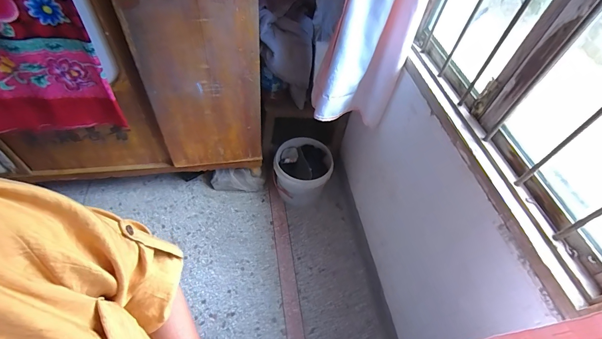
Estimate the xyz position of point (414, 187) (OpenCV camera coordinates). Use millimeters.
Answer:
(398, 64, 1075)

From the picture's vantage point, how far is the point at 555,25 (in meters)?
0.55

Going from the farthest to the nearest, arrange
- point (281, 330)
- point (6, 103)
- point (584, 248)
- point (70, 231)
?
point (281, 330) → point (6, 103) → point (584, 248) → point (70, 231)

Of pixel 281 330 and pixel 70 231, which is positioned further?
pixel 281 330

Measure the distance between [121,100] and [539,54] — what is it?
116.6 centimetres

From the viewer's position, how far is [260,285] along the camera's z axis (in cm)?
128.8

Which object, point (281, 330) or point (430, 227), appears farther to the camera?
point (281, 330)

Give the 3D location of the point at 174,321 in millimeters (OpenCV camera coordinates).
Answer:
(-157, 189, 381)

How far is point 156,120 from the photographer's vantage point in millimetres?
1120

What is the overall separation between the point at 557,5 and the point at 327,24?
0.82m

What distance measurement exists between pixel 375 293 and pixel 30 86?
1.43 metres

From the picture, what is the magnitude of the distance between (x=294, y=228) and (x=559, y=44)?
1153 millimetres

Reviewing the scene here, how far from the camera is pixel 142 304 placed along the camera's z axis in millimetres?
358

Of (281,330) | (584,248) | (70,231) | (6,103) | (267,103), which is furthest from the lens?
(267,103)

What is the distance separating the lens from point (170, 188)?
1511 millimetres

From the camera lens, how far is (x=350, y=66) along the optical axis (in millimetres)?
941

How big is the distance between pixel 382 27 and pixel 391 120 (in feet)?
1.05

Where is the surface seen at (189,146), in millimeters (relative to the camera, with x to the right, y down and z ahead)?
(-448, -94, 1228)

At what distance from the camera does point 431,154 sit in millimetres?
985

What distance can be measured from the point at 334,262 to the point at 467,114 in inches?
34.54

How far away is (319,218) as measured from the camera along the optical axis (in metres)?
1.50

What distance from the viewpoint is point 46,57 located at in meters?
0.89

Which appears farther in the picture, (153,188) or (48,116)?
(153,188)
